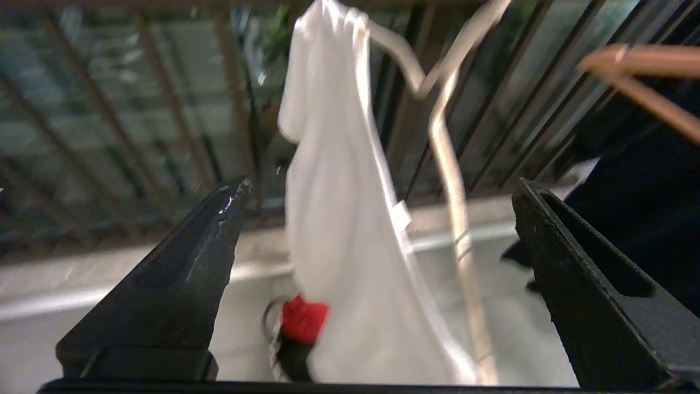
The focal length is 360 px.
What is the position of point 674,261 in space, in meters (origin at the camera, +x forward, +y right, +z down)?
(0.591, 0.550, 0.101)

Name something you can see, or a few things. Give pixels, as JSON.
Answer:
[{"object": "garment", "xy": [338, 247]}, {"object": "hanger wire", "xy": [449, 164]}]

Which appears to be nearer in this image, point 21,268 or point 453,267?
point 21,268

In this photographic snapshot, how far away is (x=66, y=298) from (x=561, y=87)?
1740mm

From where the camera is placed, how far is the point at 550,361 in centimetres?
136.4

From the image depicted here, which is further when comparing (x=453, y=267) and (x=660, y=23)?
(x=453, y=267)

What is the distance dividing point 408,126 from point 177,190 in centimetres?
69.8

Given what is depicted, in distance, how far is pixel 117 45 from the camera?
0.648 m

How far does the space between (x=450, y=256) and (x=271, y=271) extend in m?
0.767

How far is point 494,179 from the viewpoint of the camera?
134.4 centimetres

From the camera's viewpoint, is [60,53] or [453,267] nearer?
[60,53]

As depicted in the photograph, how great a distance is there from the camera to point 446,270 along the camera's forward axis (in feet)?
4.983

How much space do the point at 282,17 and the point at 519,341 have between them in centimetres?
140.5

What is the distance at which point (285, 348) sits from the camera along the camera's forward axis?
3.332ft

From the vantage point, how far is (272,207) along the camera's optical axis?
1214 millimetres

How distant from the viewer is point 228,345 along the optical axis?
1281mm

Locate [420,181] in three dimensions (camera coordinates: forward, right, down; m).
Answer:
(1.275, 0.255, -0.072)

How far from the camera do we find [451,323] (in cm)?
139.3
